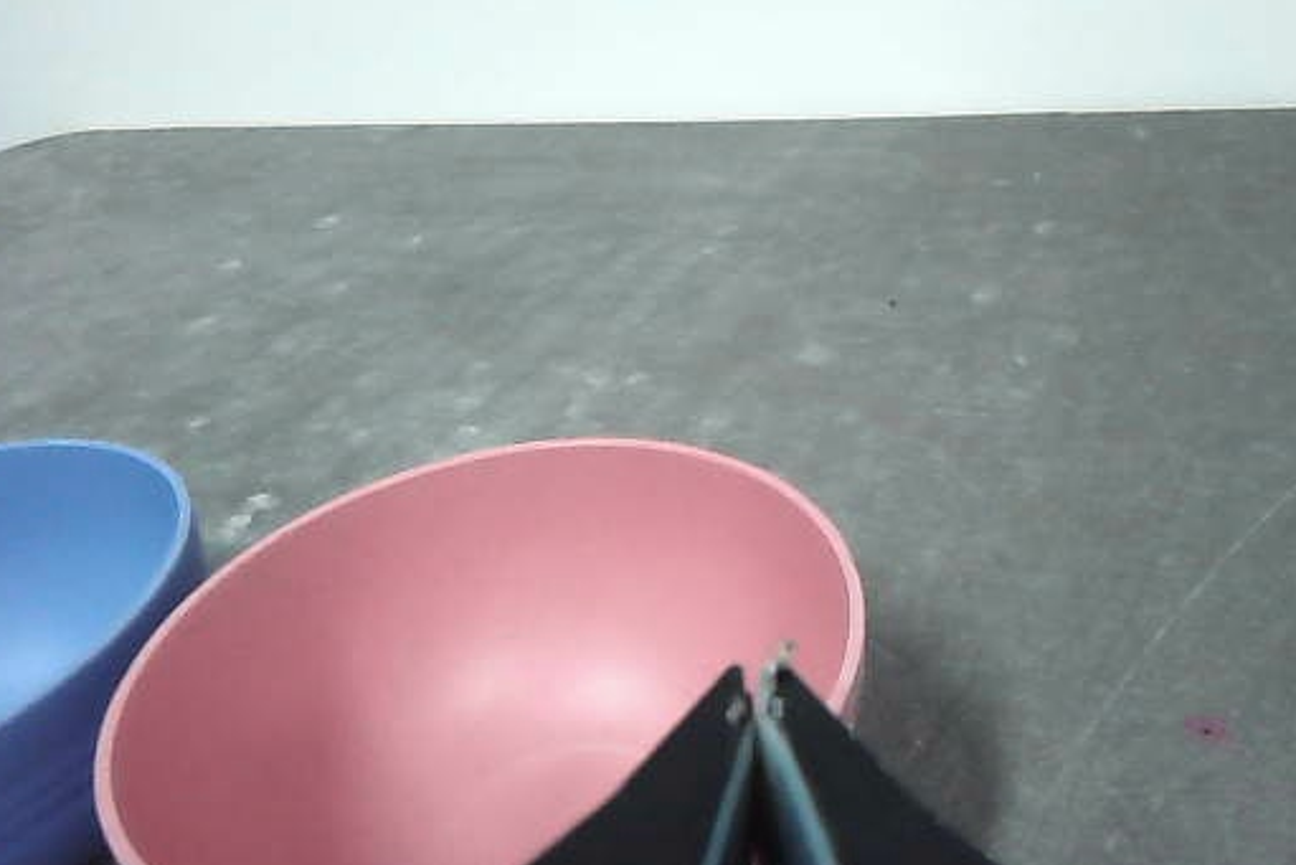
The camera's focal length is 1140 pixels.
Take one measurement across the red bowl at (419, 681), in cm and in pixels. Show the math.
Actual size ≈ 14.6 cm
Edge pixels: (114, 853), (799, 494)
Size in the image = √((799 − 114)² + (853 − 494)²) = 773 px
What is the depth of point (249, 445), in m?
0.466
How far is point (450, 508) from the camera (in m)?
0.292
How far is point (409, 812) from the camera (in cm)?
27.3
